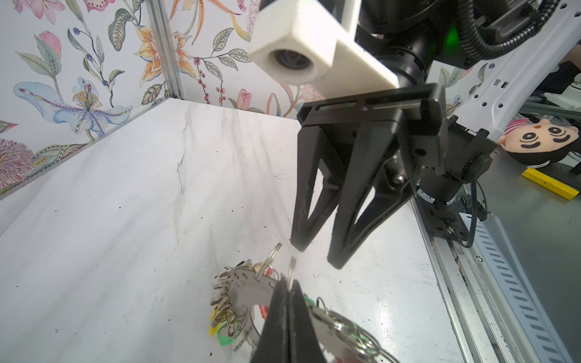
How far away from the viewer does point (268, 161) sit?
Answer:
It's about 48.3 centimeters away.
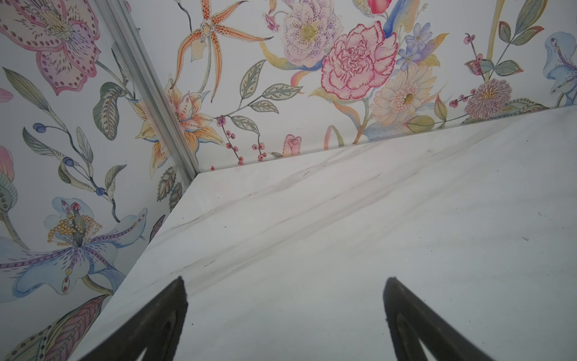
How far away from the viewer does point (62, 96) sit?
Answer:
It's about 29.2 centimeters away.
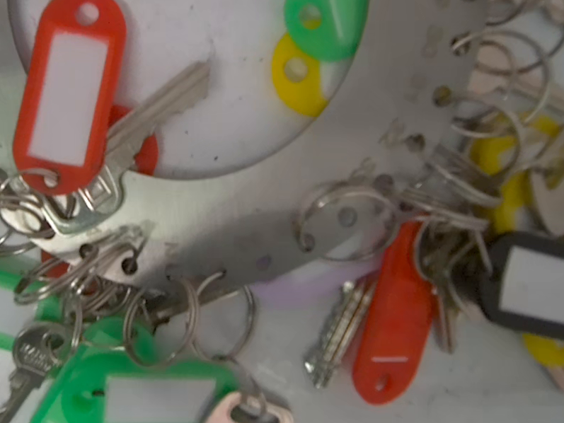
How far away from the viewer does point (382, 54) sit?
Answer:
It's about 12.5 centimeters away.
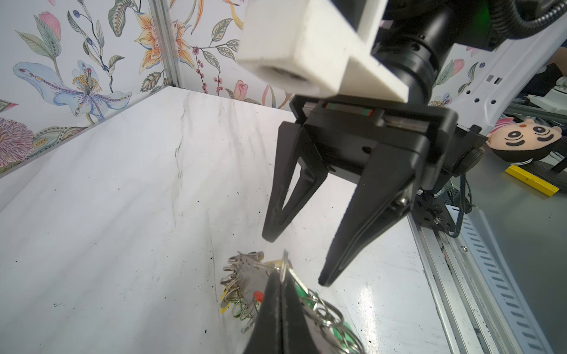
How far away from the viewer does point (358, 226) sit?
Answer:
It's about 10.2 centimeters away.
